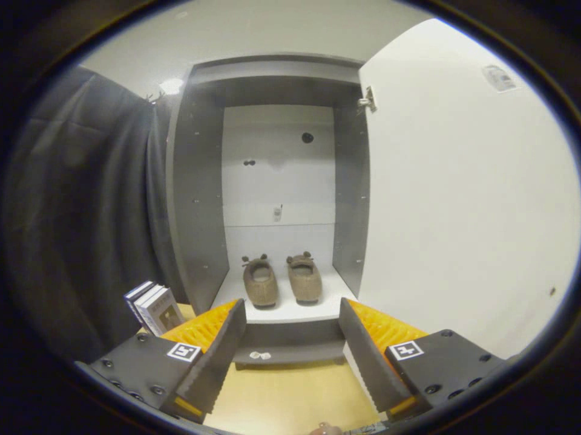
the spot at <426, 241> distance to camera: 201 mm
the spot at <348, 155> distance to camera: 469 mm
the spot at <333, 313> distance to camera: 376 mm
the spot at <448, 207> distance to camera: 163 mm
